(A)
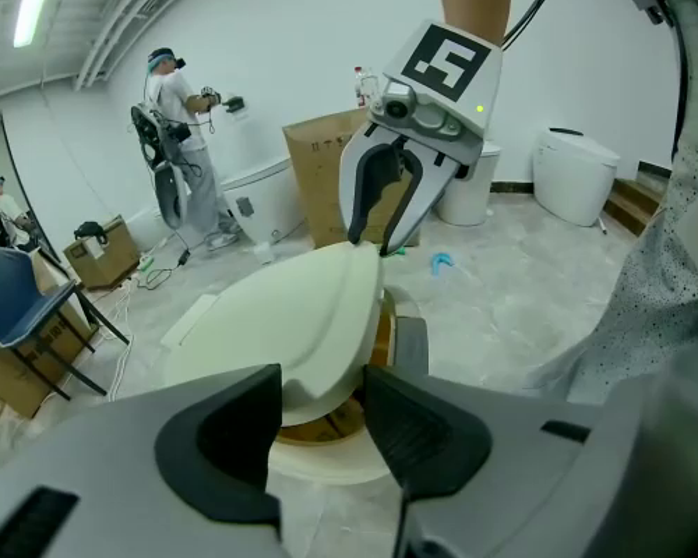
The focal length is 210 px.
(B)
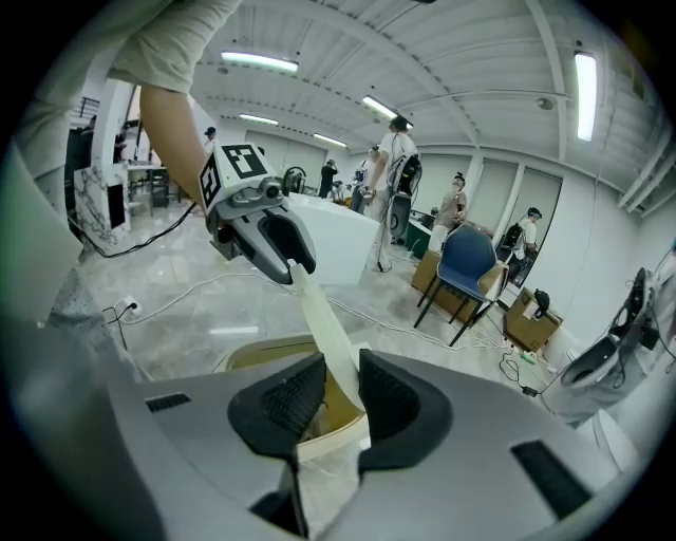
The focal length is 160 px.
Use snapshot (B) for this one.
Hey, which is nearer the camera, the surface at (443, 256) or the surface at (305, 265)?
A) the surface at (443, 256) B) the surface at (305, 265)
B)
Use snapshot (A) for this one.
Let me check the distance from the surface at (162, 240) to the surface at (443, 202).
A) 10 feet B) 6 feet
A)
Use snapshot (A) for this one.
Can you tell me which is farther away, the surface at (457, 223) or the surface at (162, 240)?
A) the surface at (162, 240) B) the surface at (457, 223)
A)
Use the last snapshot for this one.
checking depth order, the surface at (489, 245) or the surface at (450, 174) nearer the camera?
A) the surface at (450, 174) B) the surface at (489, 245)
B)
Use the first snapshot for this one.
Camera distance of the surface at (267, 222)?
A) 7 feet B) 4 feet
B)
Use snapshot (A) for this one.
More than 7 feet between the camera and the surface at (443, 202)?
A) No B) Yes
A)
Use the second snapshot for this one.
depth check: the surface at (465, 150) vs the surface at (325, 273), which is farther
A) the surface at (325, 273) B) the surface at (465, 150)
B)
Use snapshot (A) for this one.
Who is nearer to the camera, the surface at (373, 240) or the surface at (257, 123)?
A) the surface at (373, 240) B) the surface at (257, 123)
A)
